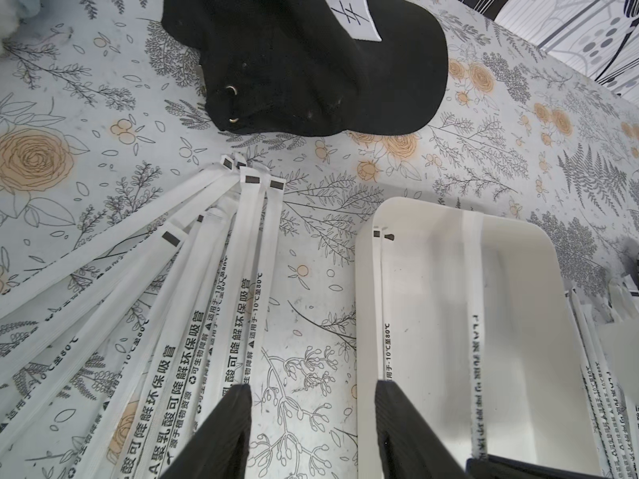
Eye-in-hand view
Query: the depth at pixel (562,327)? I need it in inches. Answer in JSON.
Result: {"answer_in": 9.0}
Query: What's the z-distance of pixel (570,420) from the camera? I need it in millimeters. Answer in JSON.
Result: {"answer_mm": 218}
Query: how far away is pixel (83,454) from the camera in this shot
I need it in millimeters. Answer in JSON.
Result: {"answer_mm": 129}
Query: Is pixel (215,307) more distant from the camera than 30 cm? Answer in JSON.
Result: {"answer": false}
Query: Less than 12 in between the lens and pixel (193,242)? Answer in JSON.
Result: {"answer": true}
